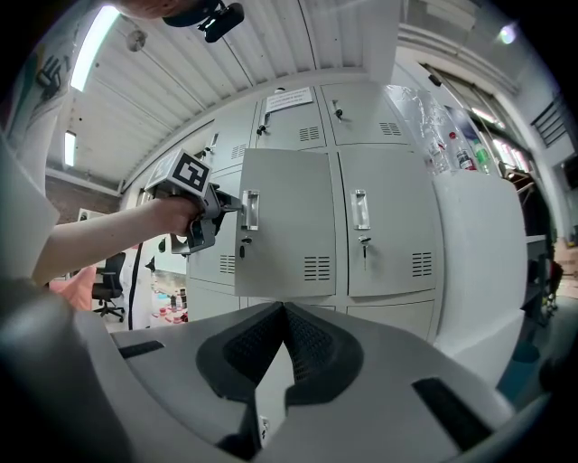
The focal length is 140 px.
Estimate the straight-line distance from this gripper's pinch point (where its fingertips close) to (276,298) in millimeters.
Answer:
286

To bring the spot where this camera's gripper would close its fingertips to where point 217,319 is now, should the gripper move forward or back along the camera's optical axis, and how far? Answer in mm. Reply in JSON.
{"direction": "back", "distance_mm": 33}

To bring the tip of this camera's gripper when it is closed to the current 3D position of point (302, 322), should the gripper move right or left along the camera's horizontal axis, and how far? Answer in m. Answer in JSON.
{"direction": "right", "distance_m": 0.019}

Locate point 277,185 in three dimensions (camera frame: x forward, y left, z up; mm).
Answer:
(362, 20, 137)

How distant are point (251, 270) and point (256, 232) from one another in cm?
9.5

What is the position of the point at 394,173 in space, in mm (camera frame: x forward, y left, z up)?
(313, -317, 181)

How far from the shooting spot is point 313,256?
0.345 metres

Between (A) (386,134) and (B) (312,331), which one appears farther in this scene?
(A) (386,134)

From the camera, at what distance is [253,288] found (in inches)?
12.73

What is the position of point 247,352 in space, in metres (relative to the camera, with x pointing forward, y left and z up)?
(0.062, 0.022, -0.067)

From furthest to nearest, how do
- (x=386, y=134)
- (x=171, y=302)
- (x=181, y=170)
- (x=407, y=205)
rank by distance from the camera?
(x=171, y=302) → (x=386, y=134) → (x=407, y=205) → (x=181, y=170)

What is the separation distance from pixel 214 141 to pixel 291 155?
47.6 centimetres

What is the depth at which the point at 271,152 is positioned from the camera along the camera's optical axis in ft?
1.230

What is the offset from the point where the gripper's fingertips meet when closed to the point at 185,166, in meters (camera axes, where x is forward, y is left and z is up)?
(0.058, 0.142, 0.156)

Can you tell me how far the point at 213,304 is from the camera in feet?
1.420

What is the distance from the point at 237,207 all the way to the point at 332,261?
267 millimetres

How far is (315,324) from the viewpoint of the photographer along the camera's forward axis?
2.83 inches

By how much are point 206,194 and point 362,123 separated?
1.767ft

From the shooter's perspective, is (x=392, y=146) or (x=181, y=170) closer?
(x=181, y=170)

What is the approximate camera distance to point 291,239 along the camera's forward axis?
1.142 ft

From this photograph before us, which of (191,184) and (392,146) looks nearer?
(191,184)

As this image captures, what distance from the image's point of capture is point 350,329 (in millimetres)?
62

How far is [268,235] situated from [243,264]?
0.096m

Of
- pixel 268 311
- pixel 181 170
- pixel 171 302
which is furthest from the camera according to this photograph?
pixel 171 302

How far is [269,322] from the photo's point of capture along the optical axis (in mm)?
87

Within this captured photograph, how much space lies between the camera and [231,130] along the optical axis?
1.762 feet

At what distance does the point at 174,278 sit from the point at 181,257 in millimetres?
402
